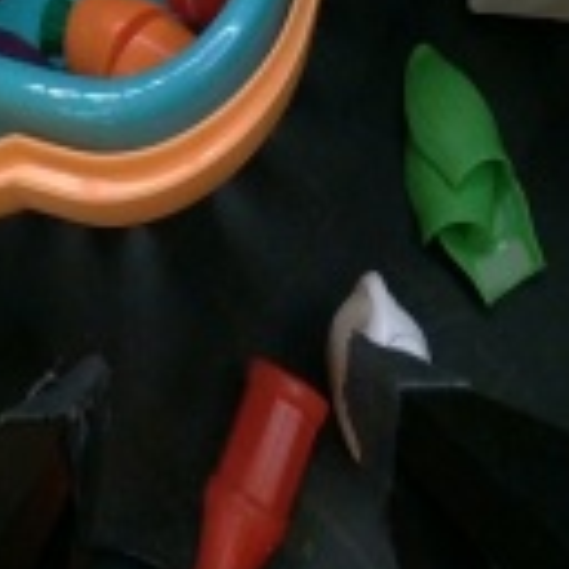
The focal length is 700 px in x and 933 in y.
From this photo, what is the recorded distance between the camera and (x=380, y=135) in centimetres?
30.9

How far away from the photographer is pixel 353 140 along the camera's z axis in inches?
12.15

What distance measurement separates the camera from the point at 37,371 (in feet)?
0.93

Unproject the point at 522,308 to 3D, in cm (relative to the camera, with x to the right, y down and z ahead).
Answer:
(9.2, 0.7, 28.7)

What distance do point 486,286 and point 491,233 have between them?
16 mm

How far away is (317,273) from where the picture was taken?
292 millimetres

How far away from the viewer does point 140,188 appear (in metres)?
0.16

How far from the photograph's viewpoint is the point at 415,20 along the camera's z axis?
12.79 inches

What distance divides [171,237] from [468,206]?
12.1 centimetres

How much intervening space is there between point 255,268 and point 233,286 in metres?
0.01

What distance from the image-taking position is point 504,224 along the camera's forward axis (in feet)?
0.94

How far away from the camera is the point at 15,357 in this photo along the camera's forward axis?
285 mm

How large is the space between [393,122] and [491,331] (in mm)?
79

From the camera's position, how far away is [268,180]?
0.994 ft

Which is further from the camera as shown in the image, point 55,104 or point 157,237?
point 157,237

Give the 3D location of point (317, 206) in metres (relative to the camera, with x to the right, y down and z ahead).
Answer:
(0.013, -0.025, 0.300)

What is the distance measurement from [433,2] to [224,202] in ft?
0.39

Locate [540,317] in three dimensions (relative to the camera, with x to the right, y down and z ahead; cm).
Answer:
(9.9, 1.0, 28.6)
